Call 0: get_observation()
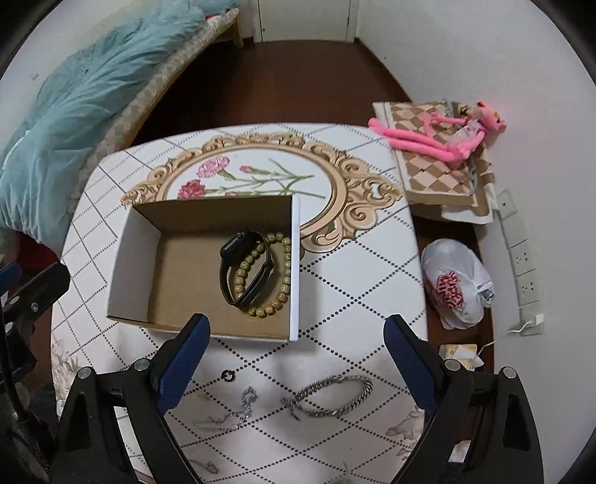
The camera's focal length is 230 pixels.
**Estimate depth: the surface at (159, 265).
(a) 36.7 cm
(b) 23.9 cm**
b

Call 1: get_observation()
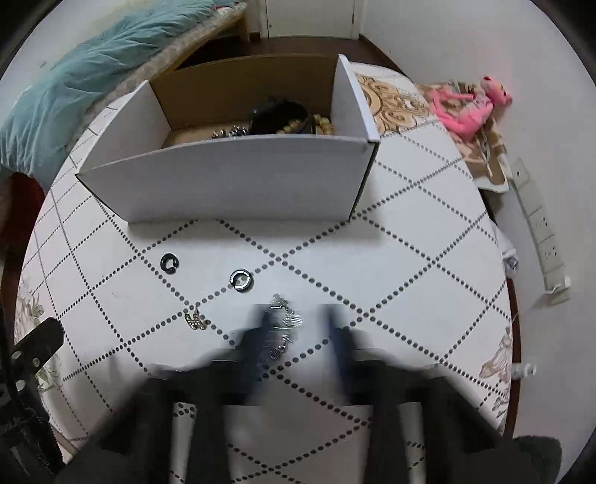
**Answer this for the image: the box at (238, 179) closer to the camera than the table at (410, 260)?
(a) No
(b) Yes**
b

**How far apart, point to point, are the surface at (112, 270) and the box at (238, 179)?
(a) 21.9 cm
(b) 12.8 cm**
b

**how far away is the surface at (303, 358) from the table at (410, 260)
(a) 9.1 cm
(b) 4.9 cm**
a

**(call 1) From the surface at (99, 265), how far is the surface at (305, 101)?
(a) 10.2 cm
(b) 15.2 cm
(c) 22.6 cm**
c

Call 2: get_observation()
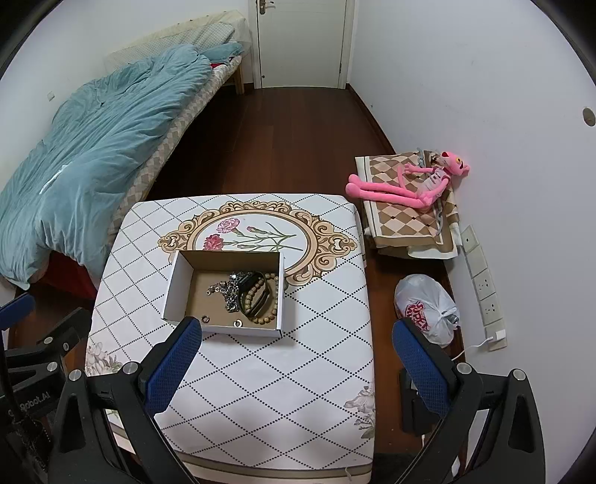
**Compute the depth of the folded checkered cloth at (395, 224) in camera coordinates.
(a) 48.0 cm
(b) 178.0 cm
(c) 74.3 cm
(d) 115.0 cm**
c

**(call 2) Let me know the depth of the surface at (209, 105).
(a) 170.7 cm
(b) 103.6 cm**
a

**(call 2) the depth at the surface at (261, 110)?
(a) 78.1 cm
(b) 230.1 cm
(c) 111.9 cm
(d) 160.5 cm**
d

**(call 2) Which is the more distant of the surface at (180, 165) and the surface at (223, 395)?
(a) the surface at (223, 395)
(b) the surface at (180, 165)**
b

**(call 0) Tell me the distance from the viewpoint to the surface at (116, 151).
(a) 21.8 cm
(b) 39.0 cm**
b

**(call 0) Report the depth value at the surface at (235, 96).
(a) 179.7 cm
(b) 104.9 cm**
b

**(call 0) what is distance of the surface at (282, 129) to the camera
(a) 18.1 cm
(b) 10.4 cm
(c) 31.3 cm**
c

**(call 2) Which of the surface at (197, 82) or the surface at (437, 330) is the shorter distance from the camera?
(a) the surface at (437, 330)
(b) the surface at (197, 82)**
a

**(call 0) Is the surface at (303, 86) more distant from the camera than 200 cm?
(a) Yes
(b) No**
b

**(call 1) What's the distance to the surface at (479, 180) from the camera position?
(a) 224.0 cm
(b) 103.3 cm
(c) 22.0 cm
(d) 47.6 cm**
d

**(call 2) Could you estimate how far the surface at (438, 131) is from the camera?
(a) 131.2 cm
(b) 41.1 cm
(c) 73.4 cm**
c

